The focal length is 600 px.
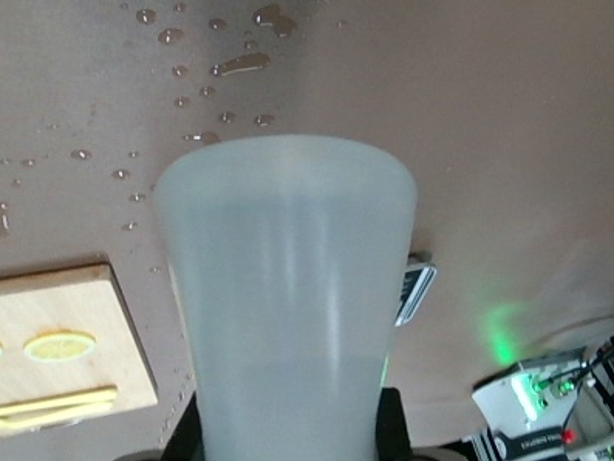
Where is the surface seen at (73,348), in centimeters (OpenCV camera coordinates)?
(-21.0, 10.6, 55.6)

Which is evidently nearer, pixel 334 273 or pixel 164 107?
pixel 334 273

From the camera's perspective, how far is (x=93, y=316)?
518 mm

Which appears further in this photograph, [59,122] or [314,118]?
[314,118]

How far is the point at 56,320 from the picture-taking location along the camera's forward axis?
510 millimetres

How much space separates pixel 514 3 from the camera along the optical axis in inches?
13.47

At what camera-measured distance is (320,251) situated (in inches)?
4.89

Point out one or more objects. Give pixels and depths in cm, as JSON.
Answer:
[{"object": "sauce bottle", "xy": [286, 288], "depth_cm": 12.3}]

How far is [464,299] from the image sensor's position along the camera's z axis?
2.483ft

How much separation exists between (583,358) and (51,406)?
98.9 cm

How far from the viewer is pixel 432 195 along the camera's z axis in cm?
51.6

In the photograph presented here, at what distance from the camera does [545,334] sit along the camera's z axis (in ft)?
3.301

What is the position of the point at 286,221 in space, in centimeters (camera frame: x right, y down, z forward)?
(-0.4, -0.2, 12.3)

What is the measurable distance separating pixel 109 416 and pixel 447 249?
49.6 centimetres

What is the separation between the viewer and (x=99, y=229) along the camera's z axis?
0.444 metres

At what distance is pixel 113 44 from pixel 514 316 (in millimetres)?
733

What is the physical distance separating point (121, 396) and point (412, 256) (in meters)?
0.367

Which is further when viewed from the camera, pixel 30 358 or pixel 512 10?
pixel 30 358
